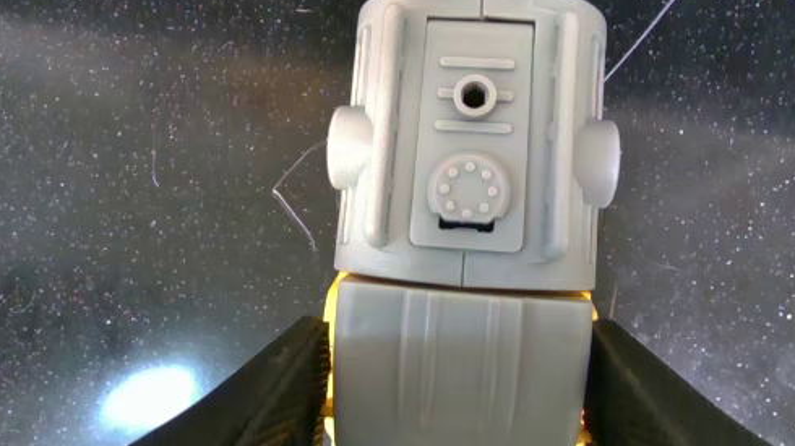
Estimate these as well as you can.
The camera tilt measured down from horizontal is 76°.
